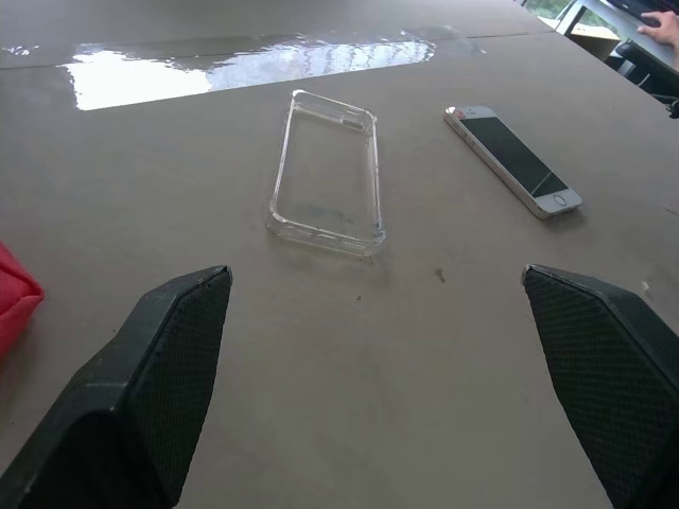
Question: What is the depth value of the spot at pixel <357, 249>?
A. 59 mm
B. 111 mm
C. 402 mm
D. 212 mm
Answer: D. 212 mm

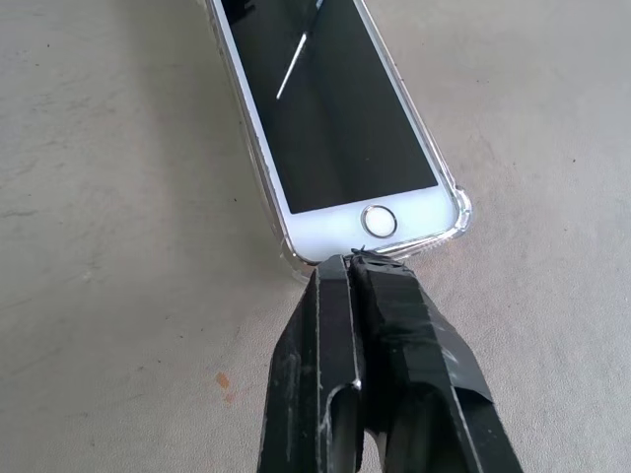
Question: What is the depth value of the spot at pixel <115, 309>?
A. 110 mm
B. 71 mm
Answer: A. 110 mm

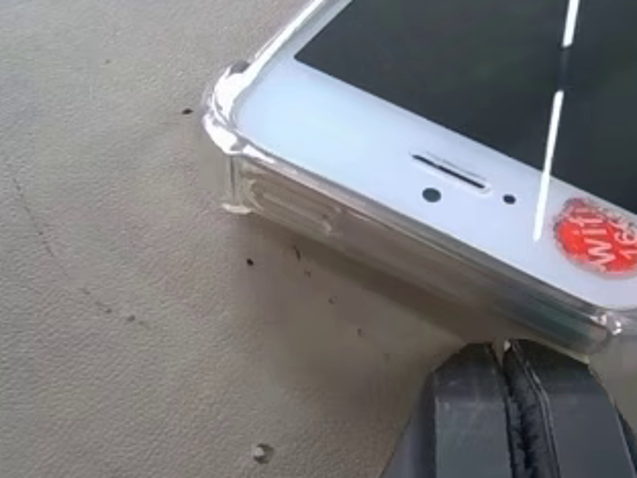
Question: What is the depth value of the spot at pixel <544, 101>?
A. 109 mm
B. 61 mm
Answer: A. 109 mm

